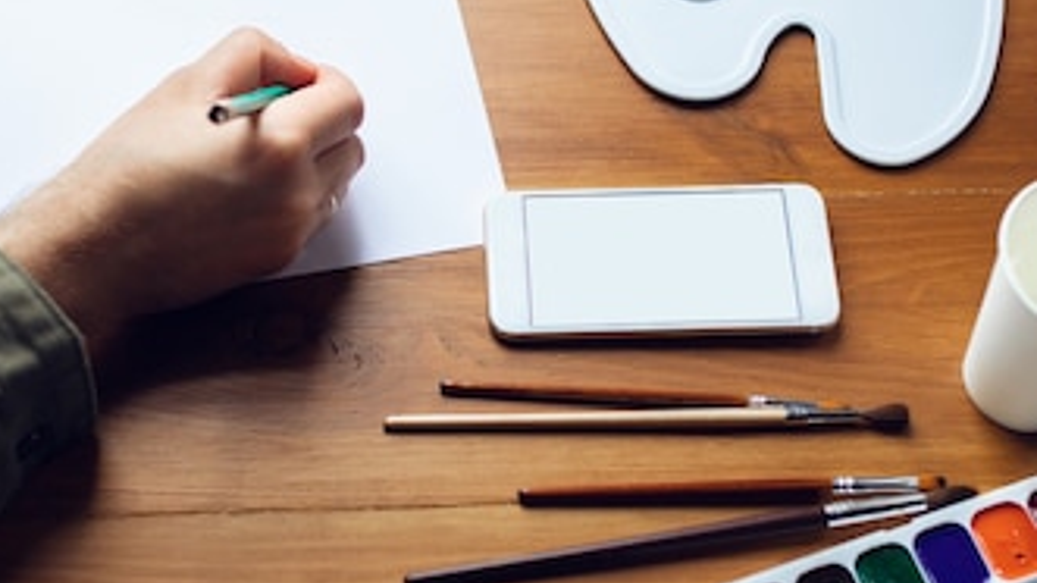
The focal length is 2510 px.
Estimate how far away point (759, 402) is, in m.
0.955
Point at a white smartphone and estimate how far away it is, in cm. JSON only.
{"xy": [659, 261], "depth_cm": 98.3}
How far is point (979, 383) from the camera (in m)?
0.956
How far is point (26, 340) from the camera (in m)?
0.927
